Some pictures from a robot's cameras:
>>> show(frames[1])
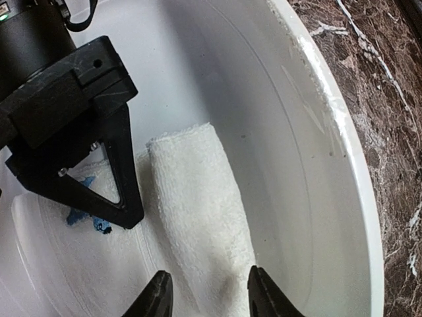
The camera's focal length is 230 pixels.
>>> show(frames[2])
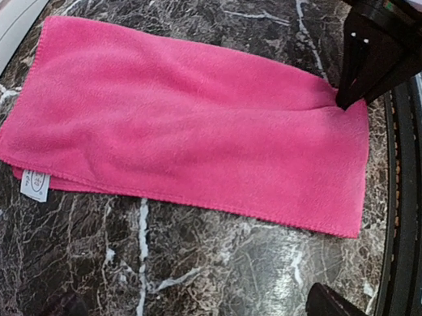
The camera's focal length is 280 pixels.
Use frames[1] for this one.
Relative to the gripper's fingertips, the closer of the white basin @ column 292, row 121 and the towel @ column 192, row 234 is the towel.
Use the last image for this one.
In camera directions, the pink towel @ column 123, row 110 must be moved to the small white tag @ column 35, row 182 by 72 mm left, 55 mm down and 8 mm back.
